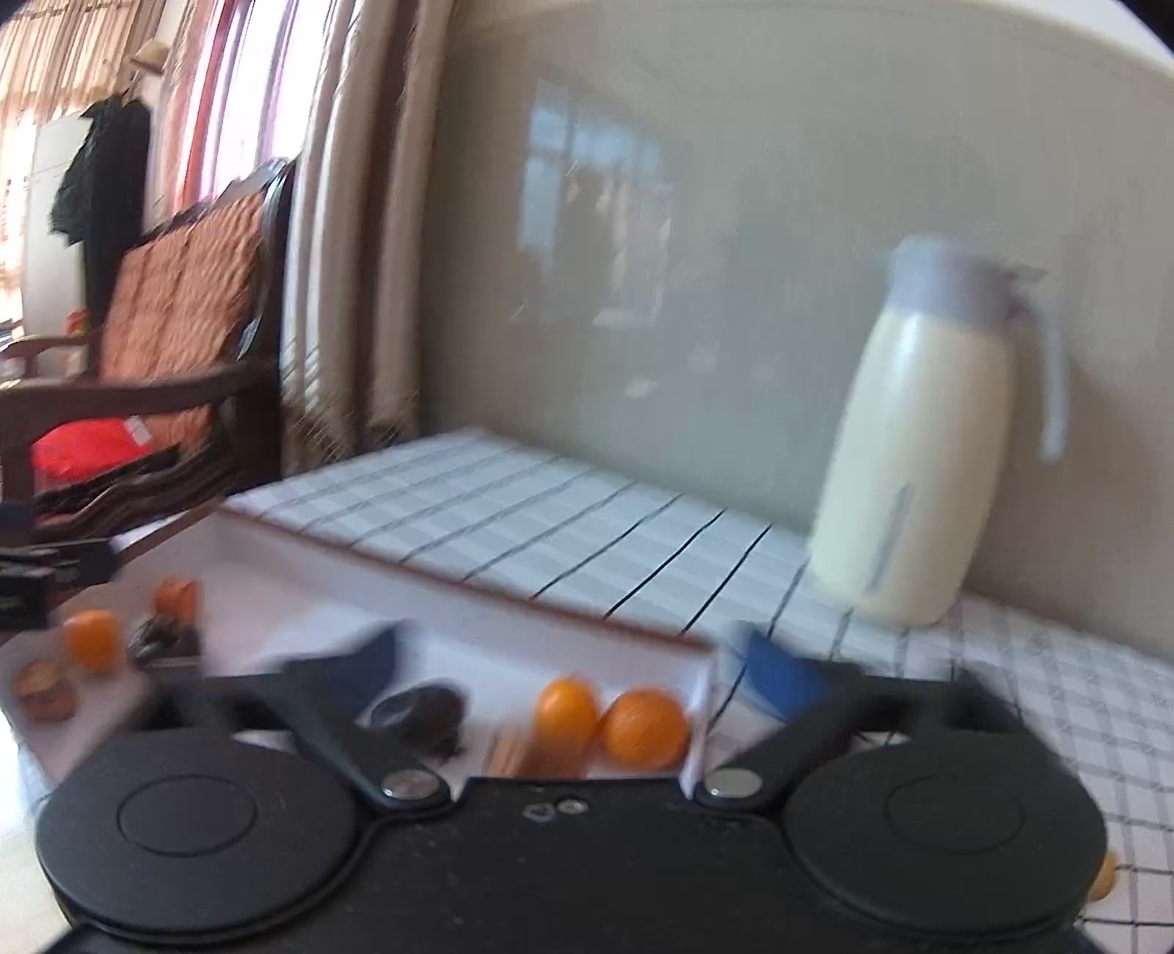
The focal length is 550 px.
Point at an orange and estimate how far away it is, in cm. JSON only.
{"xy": [569, 710], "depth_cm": 23.0}
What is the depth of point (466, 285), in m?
0.67
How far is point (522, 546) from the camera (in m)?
0.43
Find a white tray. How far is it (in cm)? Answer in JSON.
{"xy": [283, 594], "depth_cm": 31.4}
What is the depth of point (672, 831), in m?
0.05
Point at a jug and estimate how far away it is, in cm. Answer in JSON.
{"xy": [915, 468], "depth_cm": 31.5}
